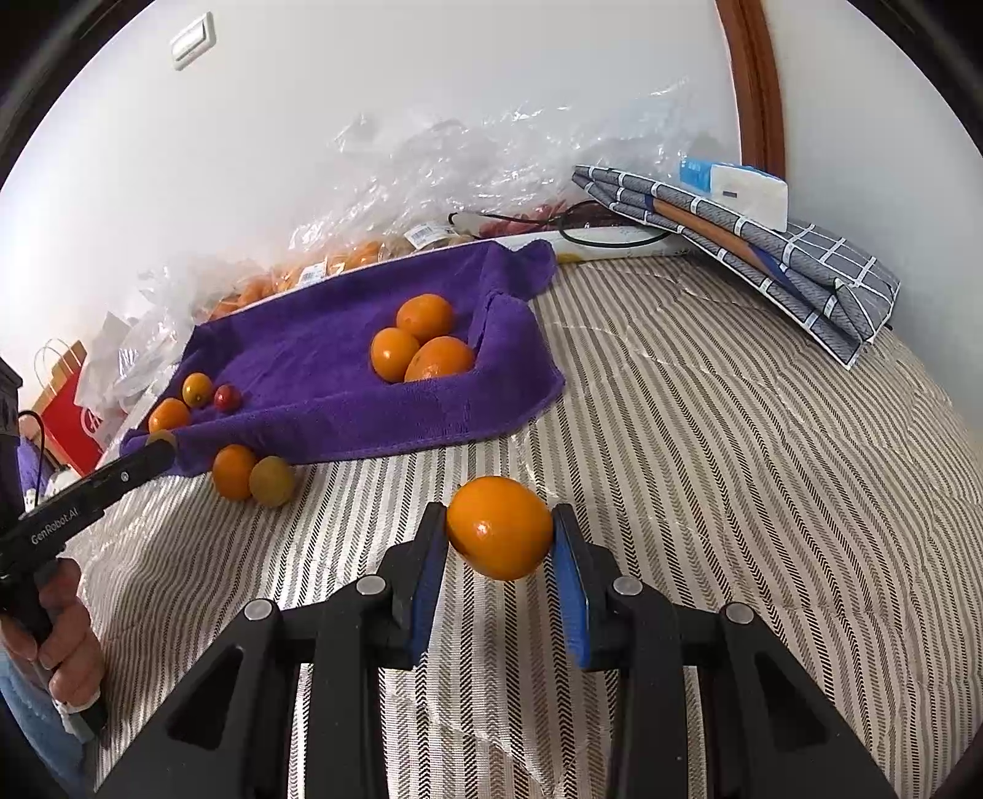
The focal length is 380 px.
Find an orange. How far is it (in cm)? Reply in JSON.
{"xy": [499, 525], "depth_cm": 10.1}
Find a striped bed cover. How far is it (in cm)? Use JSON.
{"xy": [704, 442], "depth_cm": 16.1}
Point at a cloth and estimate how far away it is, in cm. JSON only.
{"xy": [315, 403], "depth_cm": 18.0}
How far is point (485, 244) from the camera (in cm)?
30.8
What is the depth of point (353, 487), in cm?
18.4
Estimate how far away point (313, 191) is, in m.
0.418
